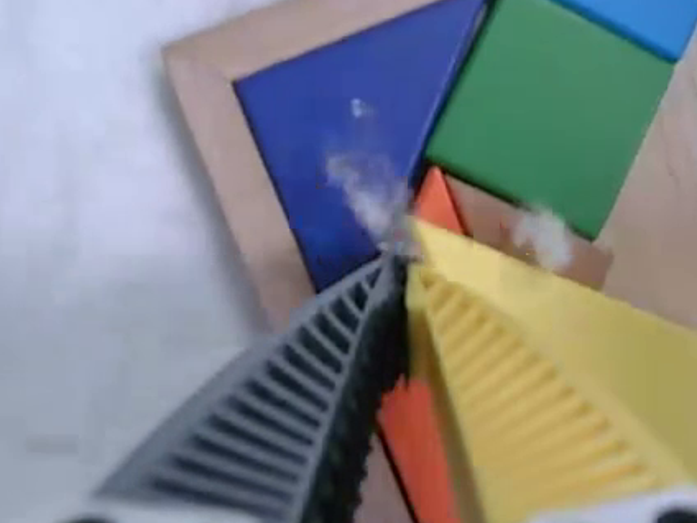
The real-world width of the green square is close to 3.4 cm.
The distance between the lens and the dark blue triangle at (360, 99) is 13.1 cm.
